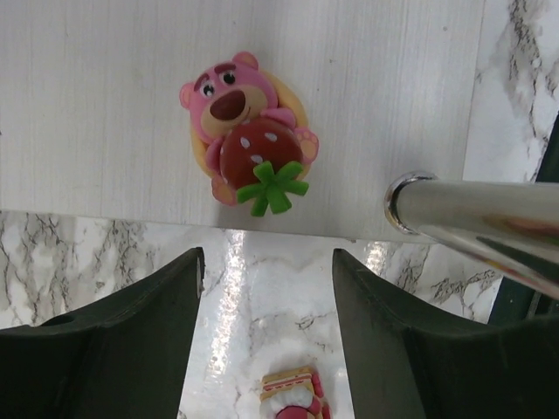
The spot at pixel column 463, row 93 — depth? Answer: The camera is 0.160 metres from the spot at pixel column 463, row 93.
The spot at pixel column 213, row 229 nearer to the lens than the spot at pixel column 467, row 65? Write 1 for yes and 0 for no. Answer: 0
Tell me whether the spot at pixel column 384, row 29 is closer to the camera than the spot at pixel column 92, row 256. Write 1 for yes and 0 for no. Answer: 1
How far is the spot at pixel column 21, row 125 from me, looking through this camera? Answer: Approximately 0.172 metres.
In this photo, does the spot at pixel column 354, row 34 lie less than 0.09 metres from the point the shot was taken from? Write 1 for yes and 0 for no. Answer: 0
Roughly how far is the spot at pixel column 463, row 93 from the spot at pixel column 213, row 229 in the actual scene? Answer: My estimate is 0.169 metres.
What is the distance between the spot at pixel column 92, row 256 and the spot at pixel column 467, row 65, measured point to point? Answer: Around 0.260 metres, point to point.
